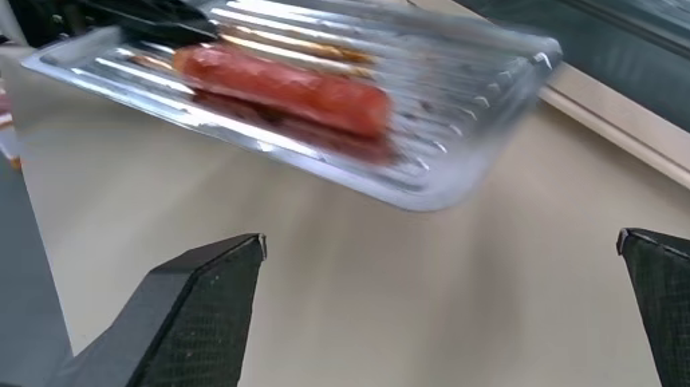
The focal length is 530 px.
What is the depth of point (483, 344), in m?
0.210
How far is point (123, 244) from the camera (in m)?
0.245
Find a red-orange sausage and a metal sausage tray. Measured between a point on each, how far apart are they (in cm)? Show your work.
Red-orange sausage: at (343, 105), depth ≈ 18.9 cm
Metal sausage tray: at (460, 78), depth ≈ 21.9 cm
Gap across the image ≈ 4.7 cm
Depth gap = 21.9 − 18.9 = 3.0 cm
Total distance = √(gap across the image² + depth gap²) = √(4.7² + 3.0²) = 5.6 cm
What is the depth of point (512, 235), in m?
0.253
